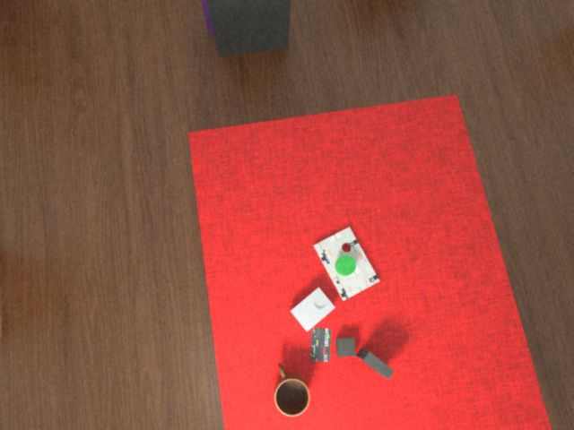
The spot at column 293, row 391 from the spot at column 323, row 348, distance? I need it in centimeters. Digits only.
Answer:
13.5
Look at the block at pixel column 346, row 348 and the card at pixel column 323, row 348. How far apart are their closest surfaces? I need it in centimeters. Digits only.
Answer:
1.1
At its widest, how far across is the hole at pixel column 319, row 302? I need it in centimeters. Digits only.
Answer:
3.4
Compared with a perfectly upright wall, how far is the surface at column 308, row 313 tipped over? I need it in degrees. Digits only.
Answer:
90
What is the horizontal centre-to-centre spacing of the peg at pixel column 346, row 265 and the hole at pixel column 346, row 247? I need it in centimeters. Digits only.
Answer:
5.4
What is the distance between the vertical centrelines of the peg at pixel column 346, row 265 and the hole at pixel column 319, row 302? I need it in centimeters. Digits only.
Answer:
12.4
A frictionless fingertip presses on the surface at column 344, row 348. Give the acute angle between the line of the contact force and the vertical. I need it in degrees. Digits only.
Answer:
0
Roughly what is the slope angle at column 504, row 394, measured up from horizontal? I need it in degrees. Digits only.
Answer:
0
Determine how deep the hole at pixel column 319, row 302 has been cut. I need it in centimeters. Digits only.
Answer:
0.8
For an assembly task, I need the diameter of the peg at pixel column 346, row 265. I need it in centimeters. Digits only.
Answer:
5.5
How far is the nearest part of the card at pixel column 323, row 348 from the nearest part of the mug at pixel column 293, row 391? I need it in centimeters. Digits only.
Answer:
4.9
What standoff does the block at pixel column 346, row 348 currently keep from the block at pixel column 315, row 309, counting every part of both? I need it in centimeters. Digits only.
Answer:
6.5
